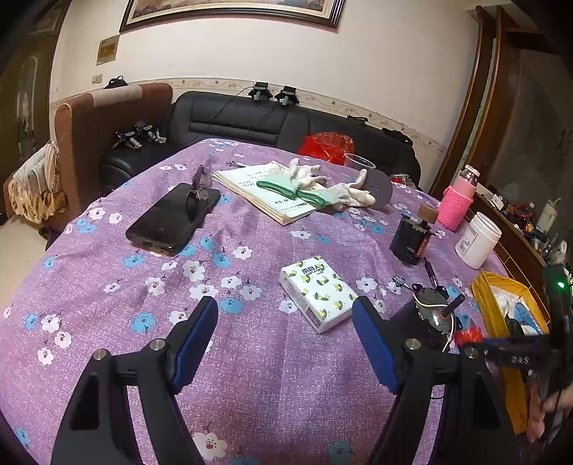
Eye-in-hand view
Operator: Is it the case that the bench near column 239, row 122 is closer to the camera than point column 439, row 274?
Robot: no
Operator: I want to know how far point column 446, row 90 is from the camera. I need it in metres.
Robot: 1.126
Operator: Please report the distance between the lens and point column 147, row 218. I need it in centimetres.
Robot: 23.8
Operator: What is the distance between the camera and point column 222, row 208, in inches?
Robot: 12.3
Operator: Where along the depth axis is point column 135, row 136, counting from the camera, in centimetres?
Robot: 99.7
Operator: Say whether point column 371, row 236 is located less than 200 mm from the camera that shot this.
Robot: no
